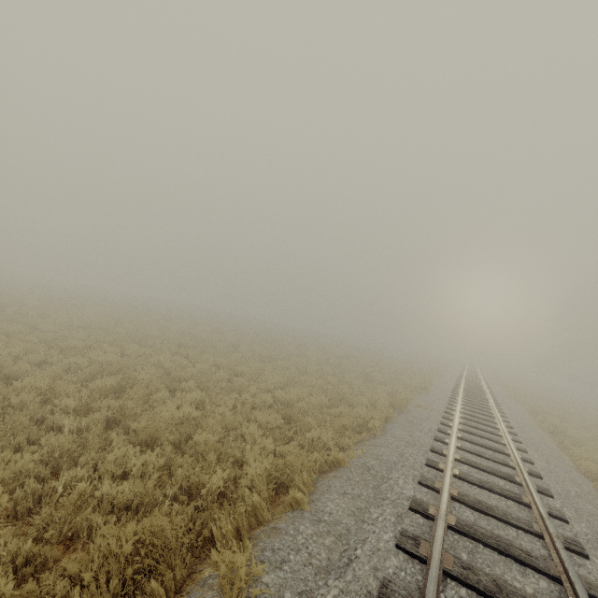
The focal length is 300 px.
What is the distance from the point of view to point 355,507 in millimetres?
4902

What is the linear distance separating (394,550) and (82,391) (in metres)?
8.35

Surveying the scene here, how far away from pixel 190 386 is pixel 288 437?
12.4 feet

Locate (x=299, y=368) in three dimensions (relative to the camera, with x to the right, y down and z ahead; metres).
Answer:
(0.03, 3.90, 16.75)

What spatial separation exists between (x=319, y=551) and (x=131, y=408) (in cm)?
499

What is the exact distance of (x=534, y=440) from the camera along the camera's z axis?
11625mm

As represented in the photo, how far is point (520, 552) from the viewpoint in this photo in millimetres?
4320

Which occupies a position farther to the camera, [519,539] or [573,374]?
[573,374]

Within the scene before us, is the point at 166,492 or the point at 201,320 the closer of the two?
the point at 166,492

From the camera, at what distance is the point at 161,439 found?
5.96 metres

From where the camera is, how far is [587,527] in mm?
5656

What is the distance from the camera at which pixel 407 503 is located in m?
5.10

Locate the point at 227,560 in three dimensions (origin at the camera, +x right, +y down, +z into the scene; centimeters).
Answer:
(-68, 248, 283)

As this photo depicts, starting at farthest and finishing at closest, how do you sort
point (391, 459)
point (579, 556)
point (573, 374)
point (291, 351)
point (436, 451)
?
point (573, 374)
point (291, 351)
point (436, 451)
point (391, 459)
point (579, 556)

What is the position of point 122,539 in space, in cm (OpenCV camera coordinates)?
(-192, 262, 326)

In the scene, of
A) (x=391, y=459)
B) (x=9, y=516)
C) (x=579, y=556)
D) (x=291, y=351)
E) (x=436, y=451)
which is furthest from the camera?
(x=291, y=351)

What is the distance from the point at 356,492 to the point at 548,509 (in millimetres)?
3849

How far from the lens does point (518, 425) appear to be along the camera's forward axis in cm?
1312

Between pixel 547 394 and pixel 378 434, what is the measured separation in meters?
33.9

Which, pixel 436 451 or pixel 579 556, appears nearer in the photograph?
pixel 579 556

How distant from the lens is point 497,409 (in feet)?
50.1

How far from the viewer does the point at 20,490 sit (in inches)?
160

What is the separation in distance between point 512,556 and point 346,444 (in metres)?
4.17
